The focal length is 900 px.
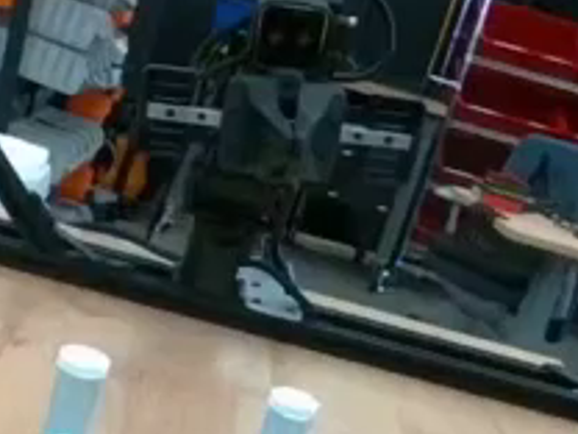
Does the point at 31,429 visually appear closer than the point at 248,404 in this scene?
Yes

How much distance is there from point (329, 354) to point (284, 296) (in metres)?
0.066

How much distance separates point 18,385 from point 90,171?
9.454ft

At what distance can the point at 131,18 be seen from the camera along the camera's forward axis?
3.152m

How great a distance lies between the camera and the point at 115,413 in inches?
21.02

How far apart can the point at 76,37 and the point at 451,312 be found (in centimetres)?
182.0

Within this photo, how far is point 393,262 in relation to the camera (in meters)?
3.912

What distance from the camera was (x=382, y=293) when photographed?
12.197ft

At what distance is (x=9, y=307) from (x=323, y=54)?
0.947 feet

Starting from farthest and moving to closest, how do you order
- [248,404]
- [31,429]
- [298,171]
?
[248,404], [298,171], [31,429]

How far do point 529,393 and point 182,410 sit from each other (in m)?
0.350

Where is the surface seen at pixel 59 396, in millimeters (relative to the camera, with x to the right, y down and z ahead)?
(-117, 91, 443)

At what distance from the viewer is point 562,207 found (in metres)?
3.313

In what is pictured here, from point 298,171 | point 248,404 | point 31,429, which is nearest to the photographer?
point 31,429

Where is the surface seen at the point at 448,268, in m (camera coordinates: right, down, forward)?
(0.639, 0.221, 3.804)

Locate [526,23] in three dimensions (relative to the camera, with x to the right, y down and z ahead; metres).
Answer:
(1.030, -0.837, 4.298)

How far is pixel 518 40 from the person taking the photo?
14.097 ft

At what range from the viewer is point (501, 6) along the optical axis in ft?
14.142

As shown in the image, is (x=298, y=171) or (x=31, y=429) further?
(x=298, y=171)

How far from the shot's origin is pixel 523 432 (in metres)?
0.724

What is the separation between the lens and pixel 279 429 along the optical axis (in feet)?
1.550

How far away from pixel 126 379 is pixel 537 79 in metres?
3.905
